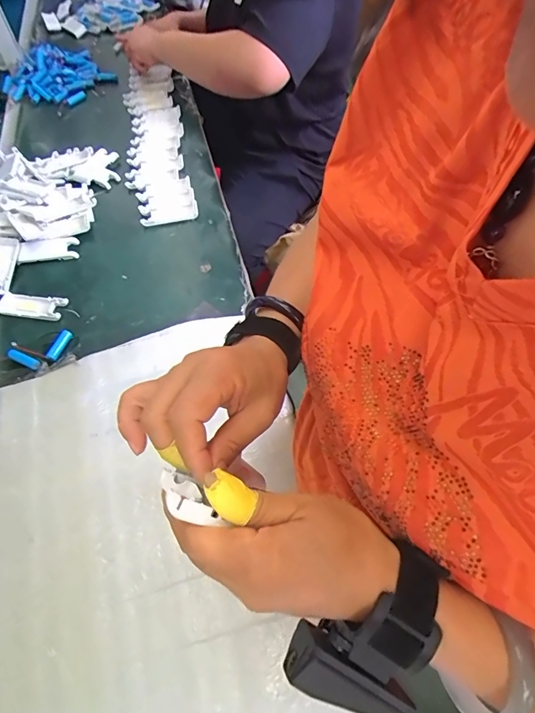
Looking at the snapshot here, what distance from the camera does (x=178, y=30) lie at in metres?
0.973

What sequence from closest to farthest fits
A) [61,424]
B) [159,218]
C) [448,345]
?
[448,345] < [61,424] < [159,218]

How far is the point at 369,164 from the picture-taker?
0.238m

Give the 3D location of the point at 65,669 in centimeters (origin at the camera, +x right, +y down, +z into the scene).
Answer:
(-20.1, 31.0, 39.0)

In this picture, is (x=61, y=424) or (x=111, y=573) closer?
(x=111, y=573)

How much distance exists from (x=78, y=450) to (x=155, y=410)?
33.4cm

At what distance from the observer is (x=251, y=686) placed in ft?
1.251

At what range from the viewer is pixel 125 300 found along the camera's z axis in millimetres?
647

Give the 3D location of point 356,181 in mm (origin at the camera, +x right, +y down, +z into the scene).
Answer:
(54, -105, 242)

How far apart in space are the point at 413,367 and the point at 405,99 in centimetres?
14.8

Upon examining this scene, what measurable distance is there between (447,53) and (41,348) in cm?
60.1

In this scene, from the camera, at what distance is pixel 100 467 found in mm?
494

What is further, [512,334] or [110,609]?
[110,609]

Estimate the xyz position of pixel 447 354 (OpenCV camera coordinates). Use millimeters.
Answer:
(89, -1, 198)

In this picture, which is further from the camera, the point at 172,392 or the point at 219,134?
the point at 219,134

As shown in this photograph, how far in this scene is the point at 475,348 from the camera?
0.615ft

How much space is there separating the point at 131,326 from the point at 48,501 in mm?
268

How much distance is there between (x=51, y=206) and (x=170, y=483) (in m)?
0.674

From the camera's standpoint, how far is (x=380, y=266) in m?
0.239

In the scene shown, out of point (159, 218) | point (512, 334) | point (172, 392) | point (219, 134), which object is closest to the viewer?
point (512, 334)

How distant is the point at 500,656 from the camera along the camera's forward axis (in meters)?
0.201

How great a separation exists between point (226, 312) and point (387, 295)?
0.397 meters

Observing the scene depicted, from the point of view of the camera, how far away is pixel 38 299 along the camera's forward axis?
63.4cm
